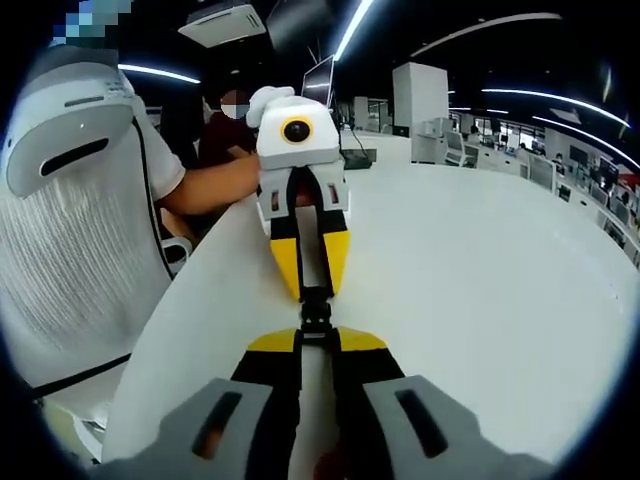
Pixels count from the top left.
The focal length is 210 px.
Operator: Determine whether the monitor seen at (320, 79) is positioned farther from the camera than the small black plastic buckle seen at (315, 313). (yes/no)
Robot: Yes
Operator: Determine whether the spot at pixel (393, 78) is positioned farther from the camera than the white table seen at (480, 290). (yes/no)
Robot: Yes
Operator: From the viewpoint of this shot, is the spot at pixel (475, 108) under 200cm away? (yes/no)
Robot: No
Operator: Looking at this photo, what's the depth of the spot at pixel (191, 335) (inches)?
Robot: About 4.9in
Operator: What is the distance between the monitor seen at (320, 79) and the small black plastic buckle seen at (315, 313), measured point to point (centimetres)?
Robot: About 89.1cm
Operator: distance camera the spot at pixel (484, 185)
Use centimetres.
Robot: About 42.2cm
